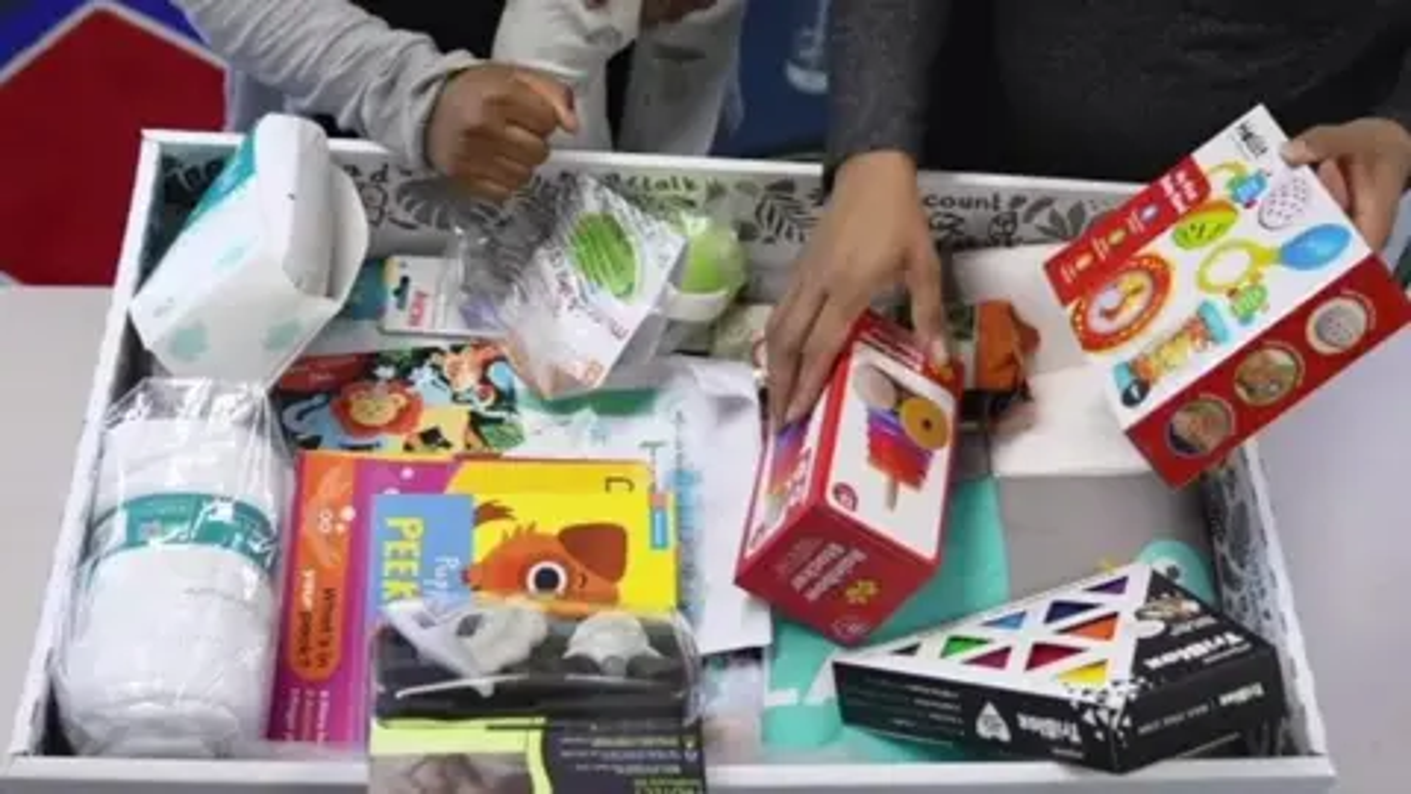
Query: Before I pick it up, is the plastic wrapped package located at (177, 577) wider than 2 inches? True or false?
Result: true
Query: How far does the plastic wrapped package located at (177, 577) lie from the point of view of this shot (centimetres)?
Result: 159.9 centimetres
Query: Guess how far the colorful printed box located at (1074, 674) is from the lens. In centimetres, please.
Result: 158.5 centimetres
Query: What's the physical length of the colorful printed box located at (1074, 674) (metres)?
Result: 0.231 metres
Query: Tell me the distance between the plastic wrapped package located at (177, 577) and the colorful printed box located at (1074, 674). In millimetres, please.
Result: 471 millimetres
